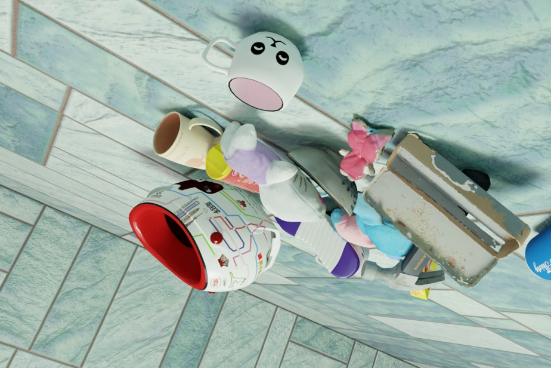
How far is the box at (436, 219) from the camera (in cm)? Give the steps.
Opposite edges: (390, 154), (511, 253)
Physical size ≈ 22.6 cm
Size in pixels = √((511 − 390)² + (253 − 154)²) = 156 px
Focal length ≈ 550 px
Depth = focal length × physical size / size in pixels = 550 × 22.6 / 156 = 79.7 cm
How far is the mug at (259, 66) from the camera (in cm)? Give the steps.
Opposite edges: (204, 62), (303, 62)
Physical size ≈ 12.0 cm
Size in pixels = 303 − 204 = 99 px
Depth = focal length × physical size / size in pixels = 550 × 12.0 / 99 = 66.7 cm
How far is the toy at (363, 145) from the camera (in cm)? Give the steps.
Opposite edges: (372, 128), (353, 180)
Physical size ≈ 8.2 cm
Size in pixels = √((372 − 353)² + (180 − 128)²) = 55 px
Depth = focal length × physical size / size in pixels = 550 × 8.2 / 55 = 82.0 cm
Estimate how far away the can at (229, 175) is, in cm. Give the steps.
Opposite edges: (212, 146), (256, 192)
Physical size ≈ 11.7 cm
Size in pixels = √((256 − 212)² + (192 − 146)²) = 64 px
Depth = focal length × physical size / size in pixels = 550 × 11.7 / 64 = 100.5 cm
